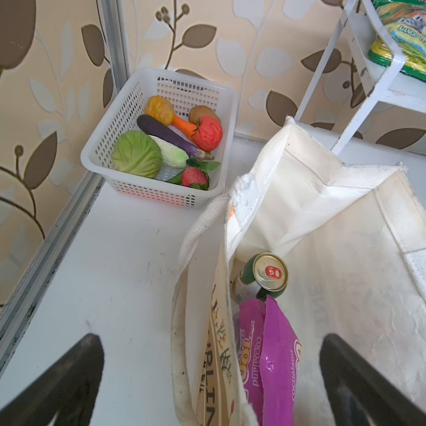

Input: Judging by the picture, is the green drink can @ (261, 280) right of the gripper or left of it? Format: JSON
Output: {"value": "right"}
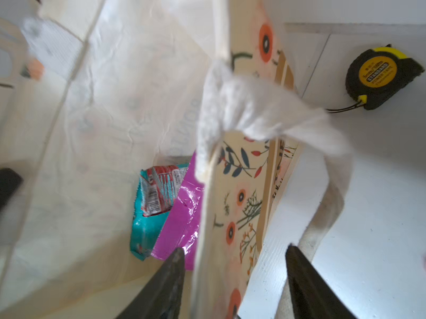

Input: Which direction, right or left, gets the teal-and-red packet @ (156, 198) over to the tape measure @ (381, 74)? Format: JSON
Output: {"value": "right"}
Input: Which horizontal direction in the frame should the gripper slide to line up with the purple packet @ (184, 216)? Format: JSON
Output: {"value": "left"}
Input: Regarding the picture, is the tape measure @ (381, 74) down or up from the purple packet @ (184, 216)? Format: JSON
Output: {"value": "up"}
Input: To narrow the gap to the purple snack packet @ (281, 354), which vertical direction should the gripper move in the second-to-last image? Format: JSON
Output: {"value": "down"}
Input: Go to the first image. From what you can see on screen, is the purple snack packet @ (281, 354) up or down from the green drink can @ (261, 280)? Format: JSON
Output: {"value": "down"}
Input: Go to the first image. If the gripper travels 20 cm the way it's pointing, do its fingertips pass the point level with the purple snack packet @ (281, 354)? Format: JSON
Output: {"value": true}
